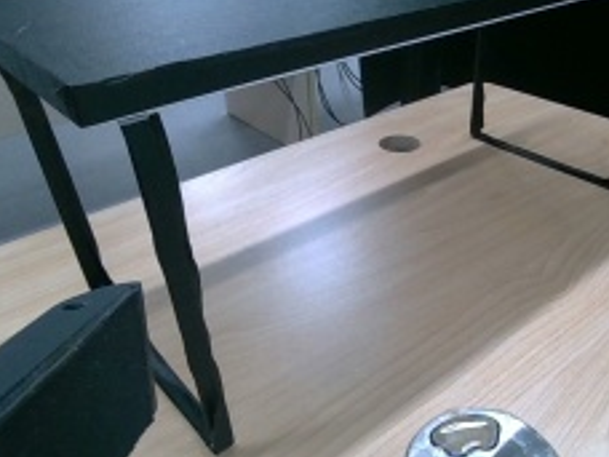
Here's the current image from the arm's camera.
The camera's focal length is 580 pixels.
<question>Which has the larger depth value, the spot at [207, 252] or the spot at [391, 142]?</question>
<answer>The spot at [391, 142]</answer>
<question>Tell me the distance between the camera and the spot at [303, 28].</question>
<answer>33.9 cm</answer>
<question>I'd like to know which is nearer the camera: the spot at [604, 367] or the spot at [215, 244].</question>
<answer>The spot at [604, 367]</answer>
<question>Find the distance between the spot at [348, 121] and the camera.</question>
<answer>243.1 cm</answer>
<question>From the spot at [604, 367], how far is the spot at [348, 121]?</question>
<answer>205.5 cm</answer>
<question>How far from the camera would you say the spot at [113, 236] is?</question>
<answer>69.3 cm</answer>
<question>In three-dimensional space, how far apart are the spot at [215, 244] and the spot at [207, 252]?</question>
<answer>1.7 cm</answer>
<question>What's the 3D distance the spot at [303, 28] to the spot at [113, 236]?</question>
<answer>43.3 cm</answer>
